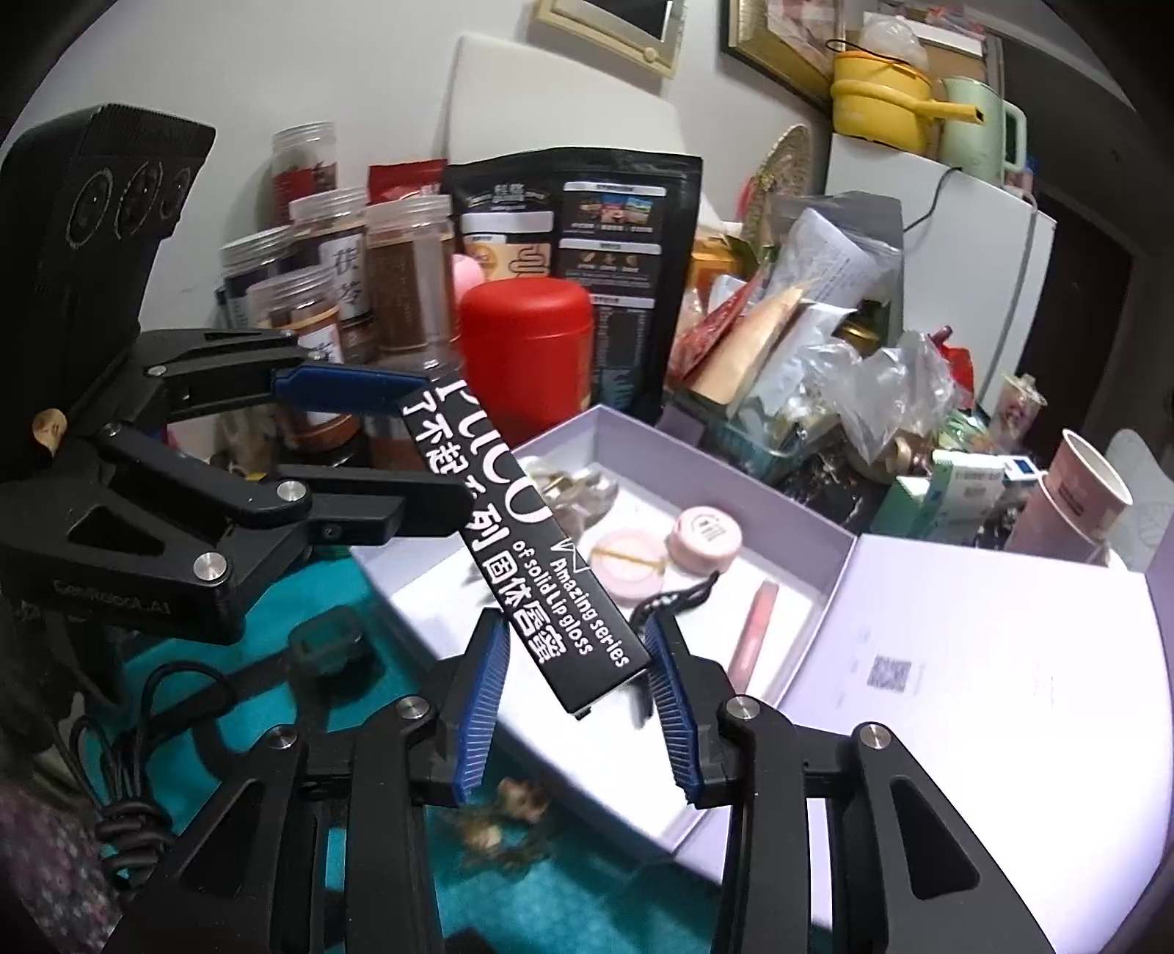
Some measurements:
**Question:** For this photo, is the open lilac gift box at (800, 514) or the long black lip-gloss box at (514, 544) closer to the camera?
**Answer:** the long black lip-gloss box

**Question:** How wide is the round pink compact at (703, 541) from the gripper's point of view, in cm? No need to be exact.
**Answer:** around 5 cm

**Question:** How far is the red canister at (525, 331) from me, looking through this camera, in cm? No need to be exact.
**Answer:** around 29 cm

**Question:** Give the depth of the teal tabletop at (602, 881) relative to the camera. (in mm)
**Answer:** around 155 mm

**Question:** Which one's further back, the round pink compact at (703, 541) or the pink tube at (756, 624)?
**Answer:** the round pink compact

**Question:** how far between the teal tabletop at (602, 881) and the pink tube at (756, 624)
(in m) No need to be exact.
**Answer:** around 0.17 m

